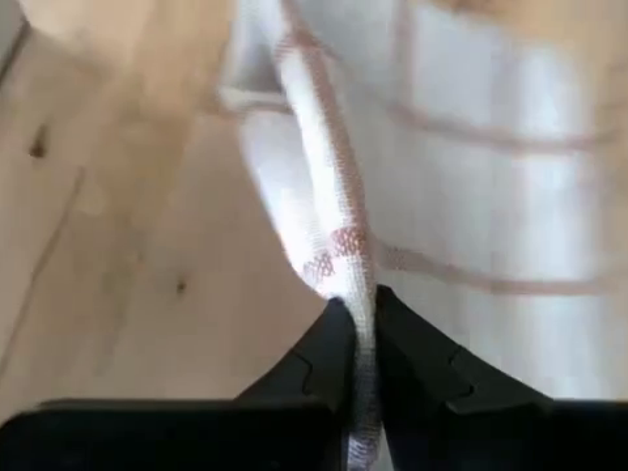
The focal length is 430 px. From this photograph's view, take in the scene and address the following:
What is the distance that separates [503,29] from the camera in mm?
245

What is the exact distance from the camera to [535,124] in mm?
235

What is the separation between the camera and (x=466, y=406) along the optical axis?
5.4 cm

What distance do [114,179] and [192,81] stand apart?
0.067 metres

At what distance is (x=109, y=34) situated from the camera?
9.17 inches

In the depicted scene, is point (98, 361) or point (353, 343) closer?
point (353, 343)

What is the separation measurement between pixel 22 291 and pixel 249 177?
122 millimetres

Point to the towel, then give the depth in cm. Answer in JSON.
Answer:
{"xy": [349, 267], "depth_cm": 9.8}

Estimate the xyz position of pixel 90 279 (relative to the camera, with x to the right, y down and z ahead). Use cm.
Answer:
(-10.9, 2.1, 20.9)

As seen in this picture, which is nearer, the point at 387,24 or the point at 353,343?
the point at 353,343

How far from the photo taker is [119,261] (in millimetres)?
211

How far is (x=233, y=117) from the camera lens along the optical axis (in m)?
0.228

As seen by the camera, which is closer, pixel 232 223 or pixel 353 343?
pixel 353 343

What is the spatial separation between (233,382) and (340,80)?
6.53 inches

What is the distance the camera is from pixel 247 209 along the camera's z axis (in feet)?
0.718

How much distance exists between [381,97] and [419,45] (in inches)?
1.60

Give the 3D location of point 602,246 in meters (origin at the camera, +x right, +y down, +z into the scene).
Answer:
(0.157, 0.006, 0.225)

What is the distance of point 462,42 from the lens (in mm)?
241
